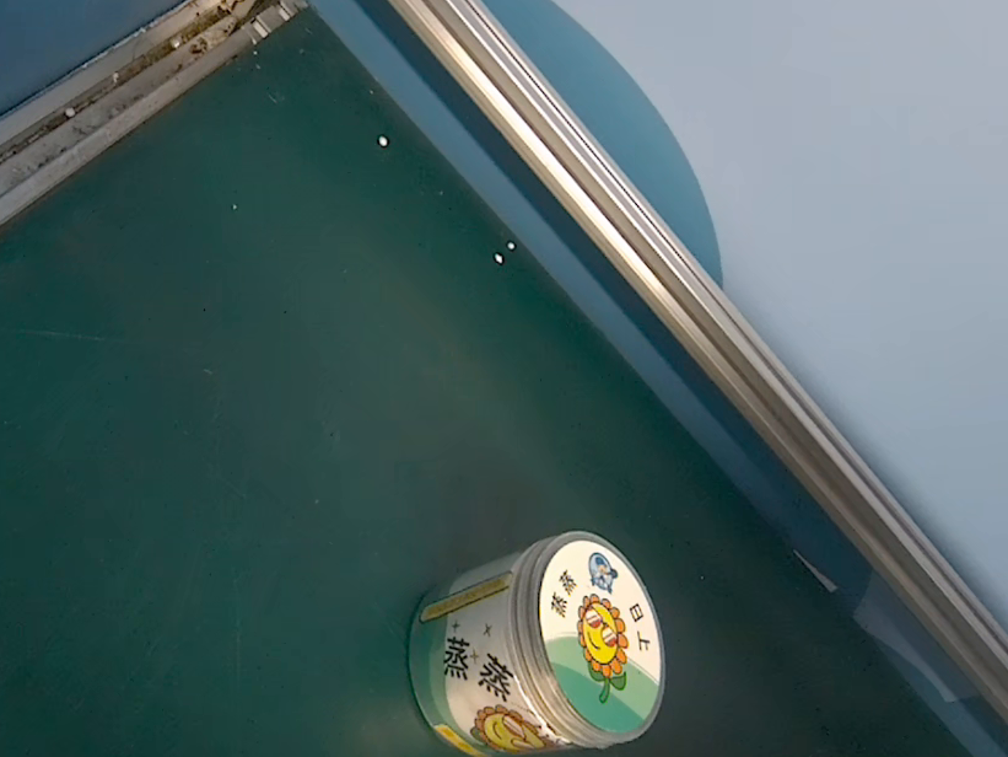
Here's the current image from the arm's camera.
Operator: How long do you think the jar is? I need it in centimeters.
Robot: 11.5 cm.
